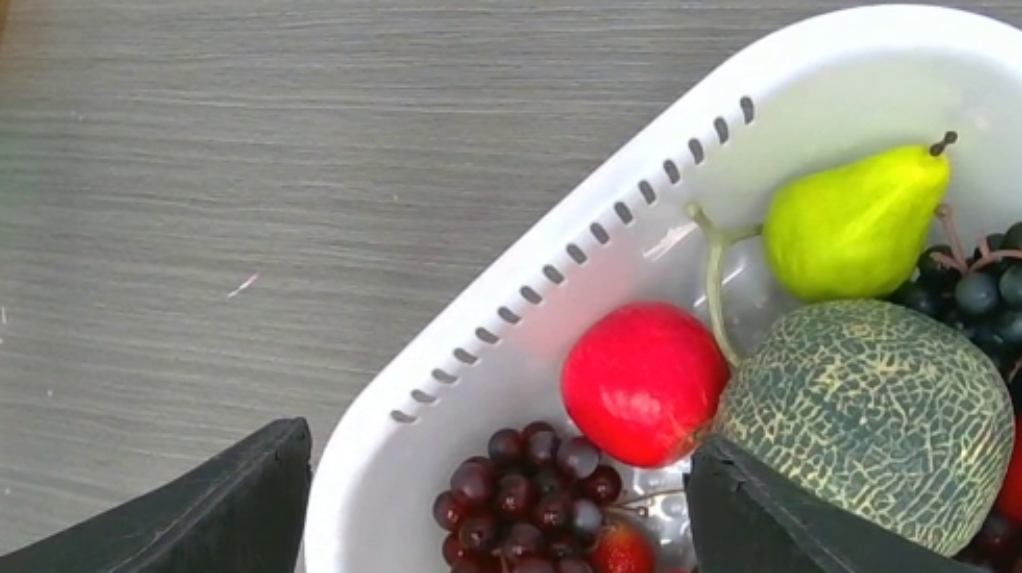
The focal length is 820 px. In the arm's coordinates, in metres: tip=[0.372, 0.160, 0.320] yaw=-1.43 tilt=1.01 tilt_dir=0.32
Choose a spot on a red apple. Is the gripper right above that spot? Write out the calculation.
Red apple: pixel (647, 369)
Where the gripper would land: (640, 441)
Gap right in the picture ≈ 0.004 m
Gap up in the picture ≈ 0.032 m
Picture right, in the arm's axes = (cos(yaw), sin(yaw)) = (cos(-1.43), sin(-1.43)) = (0.140, -0.990)
Picture up, in the arm's axes = (-sin(yaw), cos(yaw)) = (0.990, 0.140)
Move = gap right × picture right + gap up × picture up = 0.004 × (0.140, -0.990) + 0.032 × (0.990, 0.140) = (0.032, 0.001) m
Target = tip + move = (0.372, 0.160) + (0.032, 0.001) = (0.404, 0.161) m
Length of the move = √(0.032² + 0.001²) = 0.032 m
Lined up (within 0.02 m)? 0.032 ≥ 0.02, so no
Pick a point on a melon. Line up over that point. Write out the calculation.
Melon: pixel (862, 399)
Where the gripper would land: (640, 441)
Gap right in the picture ≈ 0.087 m
Gap up in the picture ≈ 0.016 m
Picture right, in the arm's axes = (cos(yaw), sin(yaw)) = (cos(-1.43), sin(-1.43)) = (0.140, -0.990)
Picture up, in the arm's axes = (-sin(yaw), cos(yaw)) = (0.990, 0.140)
Move = gap right × picture right + gap up × picture up = 0.087 × (0.140, -0.990) + 0.016 × (0.990, 0.140) = (0.028, -0.084) m
Target = tip + move = (0.372, 0.160) + (0.028, -0.084) = (0.400, 0.076) m
Length of the move = √(0.028² + (-0.084)²) = 0.089 m
Already lined up (within 0.02 m)? 0.089 ≥ 0.02, so no
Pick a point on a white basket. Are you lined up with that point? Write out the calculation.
White basket: pixel (843, 86)
Where the gripper would land: (640, 441)
Gap right in the picture ≈ 0.084 m
Gap up in the picture ≈ 0.134 m
Picture right, in the arm's axes = (cos(yaw), sin(yaw)) = (cos(-1.43), sin(-1.43)) = (0.140, -0.990)
Picture up, in the arm's axes = (-sin(yaw), cos(yaw)) = (0.990, 0.140)
Move = gap right × picture right + gap up × picture up = 0.084 × (0.140, -0.990) + 0.134 × (0.990, 0.140) = (0.144, -0.064) m
Target = tip + move = (0.372, 0.160) + (0.144, -0.064) = (0.516, 0.096) m
Length of the move = √(0.144² + (-0.064)²) = 0.158 m
Lined up (within 0.02 m)? 0.158 ≥ 0.02, so no
